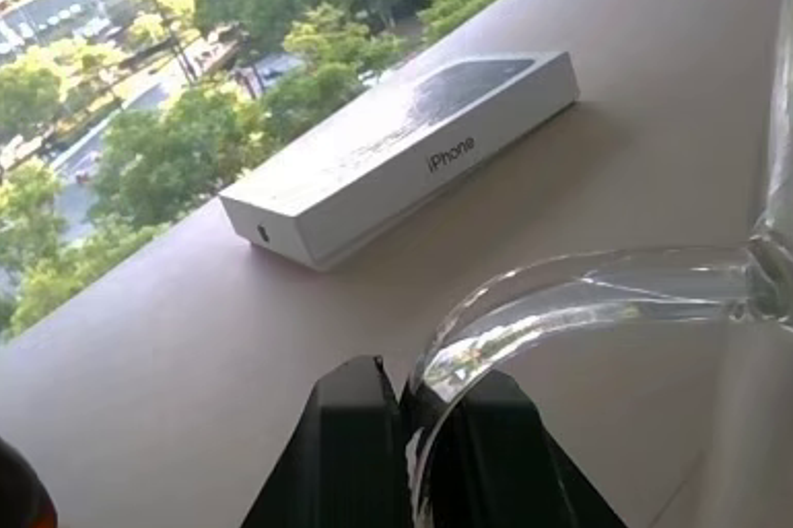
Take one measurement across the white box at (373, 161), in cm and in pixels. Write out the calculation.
Real size ~ 17.6 cm
Endpoints: (254, 243), (532, 54)
Size in pixels = sqrt((532 - 254)**2 + (243 - 54)**2) = 336 px
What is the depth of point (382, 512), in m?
0.068
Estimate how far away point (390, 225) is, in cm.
38.0
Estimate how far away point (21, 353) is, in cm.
44.6
